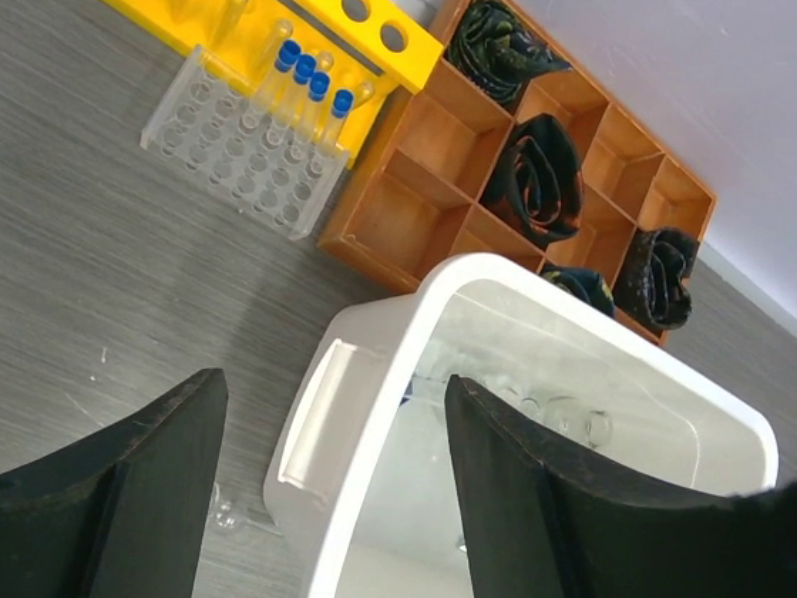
<question>left or right: which way must the blue-capped test tube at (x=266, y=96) be moved to line up with the gripper?</question>
<answer>right</answer>
<question>Is the yellow tube rack at (x=339, y=14) positioned more than 0.049m off the gripper's forward line of sight? Answer yes or no.</question>
<answer>no</answer>
